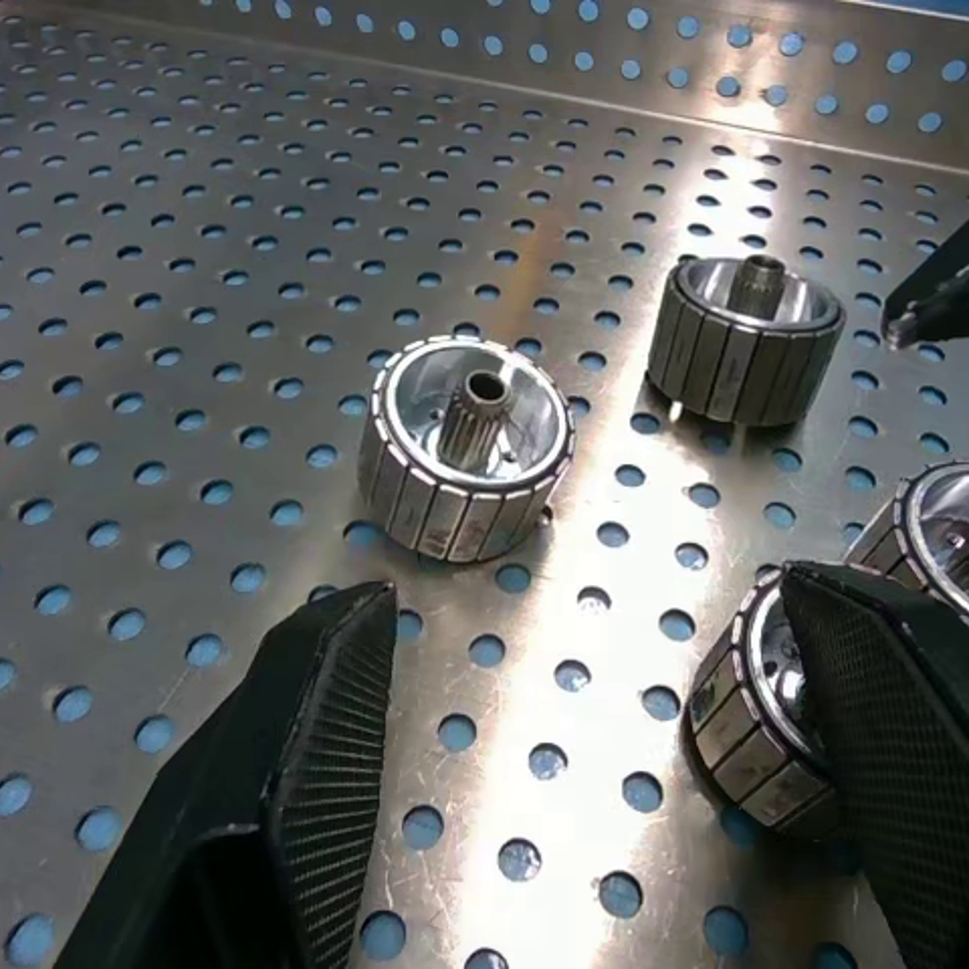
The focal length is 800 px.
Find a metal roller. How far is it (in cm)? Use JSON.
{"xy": [745, 334], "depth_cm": 15.5}
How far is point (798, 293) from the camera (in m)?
0.169
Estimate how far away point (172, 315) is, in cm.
18.6
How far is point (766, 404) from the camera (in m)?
0.166
